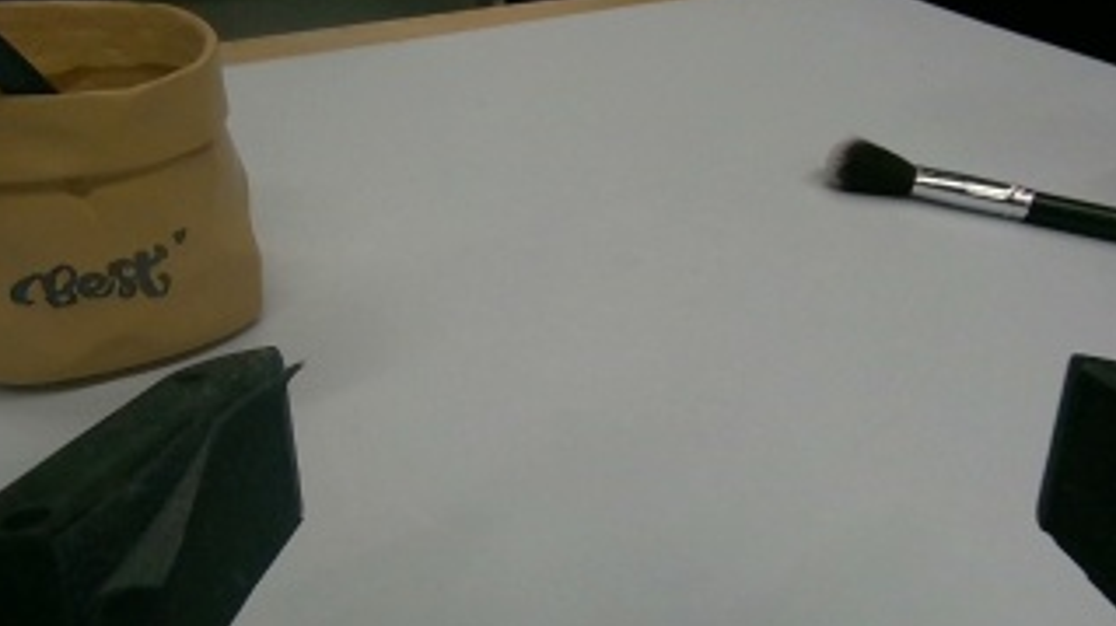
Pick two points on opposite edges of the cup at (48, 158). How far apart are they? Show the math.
True size ≈ 9.9 cm
Endpoints: (15, 0), (95, 377)
Size in the image = sqrt((95 - 15)^2 + (377 - 0)^2) = 385 px
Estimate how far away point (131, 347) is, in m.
0.198
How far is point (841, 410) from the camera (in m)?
0.215
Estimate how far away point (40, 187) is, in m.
0.166
